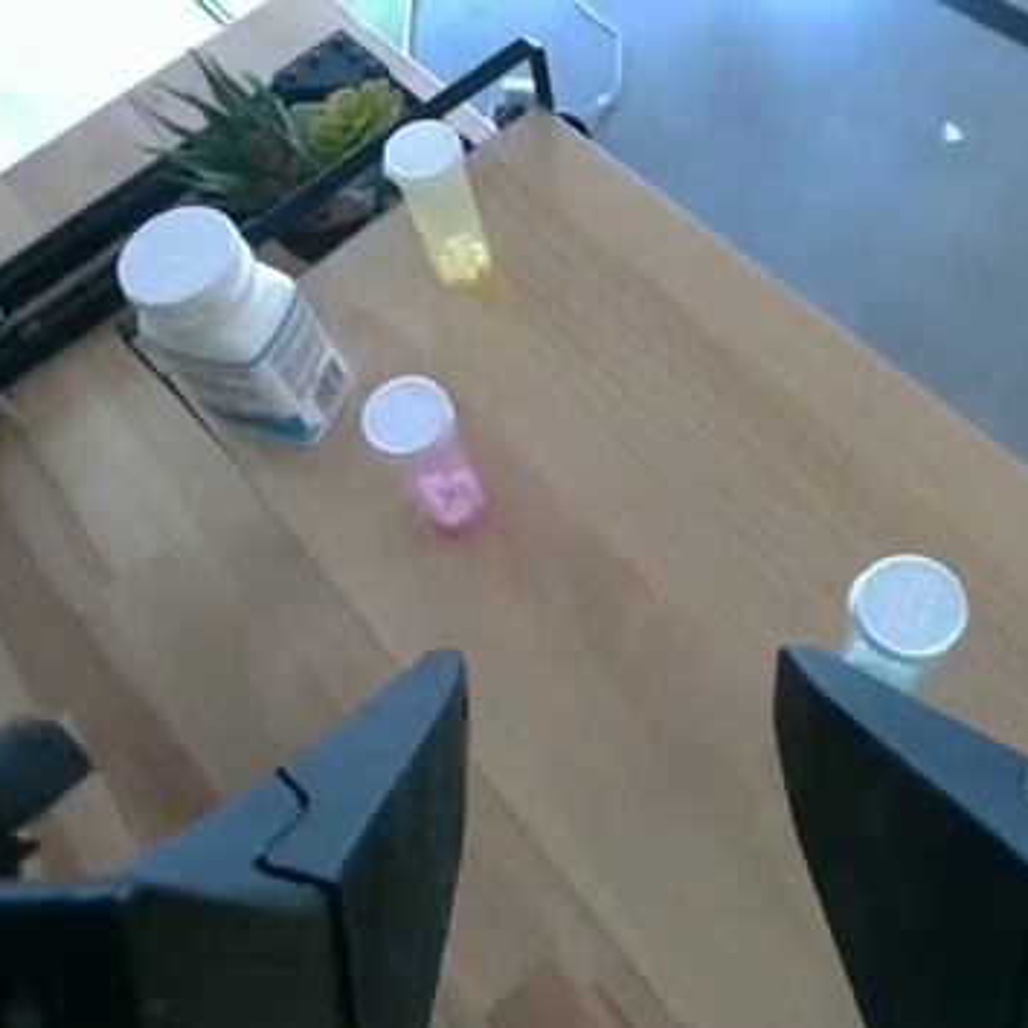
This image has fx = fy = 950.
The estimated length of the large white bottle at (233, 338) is 8.8 cm.
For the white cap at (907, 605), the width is 2.7 cm.
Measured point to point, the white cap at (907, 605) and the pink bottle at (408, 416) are 14.5 cm apart.
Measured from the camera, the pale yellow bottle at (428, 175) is 32.2 cm away.
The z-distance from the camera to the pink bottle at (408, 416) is 27.5 cm.
